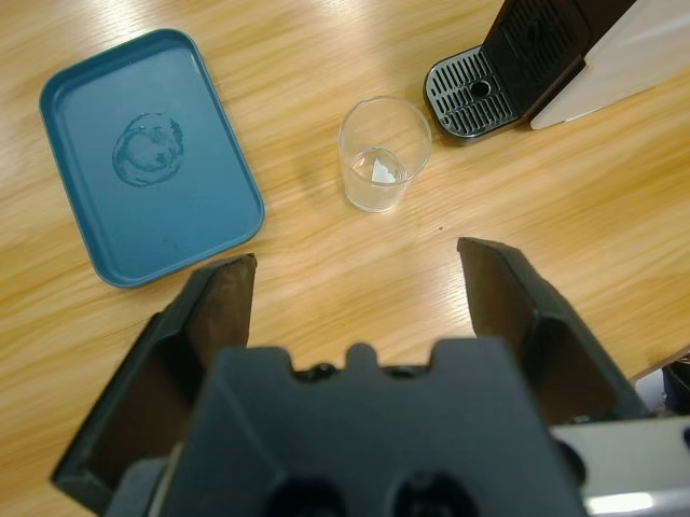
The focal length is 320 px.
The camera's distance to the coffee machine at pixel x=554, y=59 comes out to 248 mm.
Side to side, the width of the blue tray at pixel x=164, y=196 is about 174 mm.
